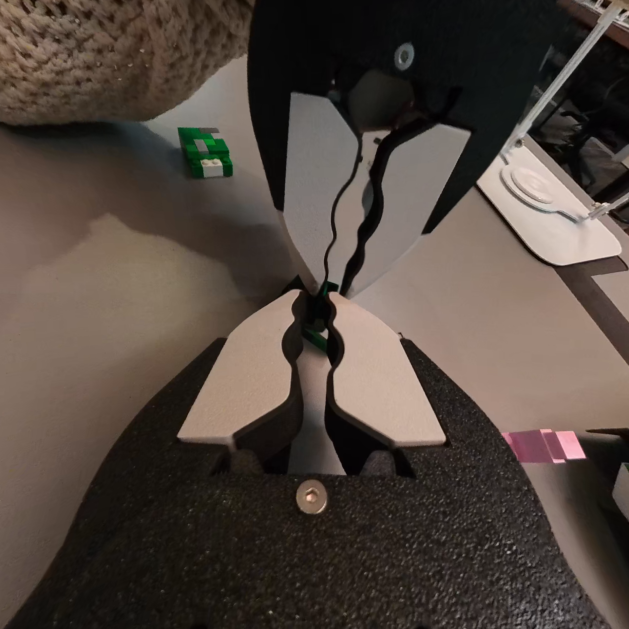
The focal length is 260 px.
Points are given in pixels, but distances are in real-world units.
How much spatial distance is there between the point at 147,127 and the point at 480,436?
0.313m

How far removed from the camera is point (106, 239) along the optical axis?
17.0 centimetres

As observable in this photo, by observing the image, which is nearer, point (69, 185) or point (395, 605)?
point (395, 605)

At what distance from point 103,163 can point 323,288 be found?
0.651 feet

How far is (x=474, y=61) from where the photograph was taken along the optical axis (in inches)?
3.11

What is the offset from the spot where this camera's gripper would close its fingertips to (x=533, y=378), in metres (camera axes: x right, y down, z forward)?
(0.165, 0.058, 0.057)

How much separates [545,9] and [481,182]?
0.290 m

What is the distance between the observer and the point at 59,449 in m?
0.117

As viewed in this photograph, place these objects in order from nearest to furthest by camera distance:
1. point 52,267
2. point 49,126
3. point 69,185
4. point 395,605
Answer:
point 395,605, point 52,267, point 69,185, point 49,126

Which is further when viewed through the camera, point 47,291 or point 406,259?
point 406,259

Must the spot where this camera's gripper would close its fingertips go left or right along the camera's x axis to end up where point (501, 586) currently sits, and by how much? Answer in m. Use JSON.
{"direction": "right", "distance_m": 0.028}

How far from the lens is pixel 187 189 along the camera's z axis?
8.15 inches

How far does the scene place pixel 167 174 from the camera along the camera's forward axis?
0.209 meters

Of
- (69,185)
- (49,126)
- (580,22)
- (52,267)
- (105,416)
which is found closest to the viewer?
(105,416)

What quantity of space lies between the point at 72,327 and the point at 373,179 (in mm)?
170

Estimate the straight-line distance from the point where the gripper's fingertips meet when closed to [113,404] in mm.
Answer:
114

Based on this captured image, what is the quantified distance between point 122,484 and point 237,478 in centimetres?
2.5

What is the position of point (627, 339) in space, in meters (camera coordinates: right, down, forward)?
(0.296, 0.024, 0.249)

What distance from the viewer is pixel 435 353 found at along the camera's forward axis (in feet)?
0.623

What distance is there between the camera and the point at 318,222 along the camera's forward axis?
0.116 metres

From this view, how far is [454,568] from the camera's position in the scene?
0.135 ft

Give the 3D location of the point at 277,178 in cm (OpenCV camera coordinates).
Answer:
(-1.5, -5.4, 10.4)

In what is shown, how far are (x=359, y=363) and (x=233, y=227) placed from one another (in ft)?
0.526

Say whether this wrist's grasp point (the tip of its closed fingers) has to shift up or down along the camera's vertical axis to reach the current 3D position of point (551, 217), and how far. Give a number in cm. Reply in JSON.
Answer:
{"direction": "up", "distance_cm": 10.8}

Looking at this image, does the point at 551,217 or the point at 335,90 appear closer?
the point at 335,90

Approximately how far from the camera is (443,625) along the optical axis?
36 millimetres

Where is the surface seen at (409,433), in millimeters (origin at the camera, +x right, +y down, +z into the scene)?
(23, 29, 65)
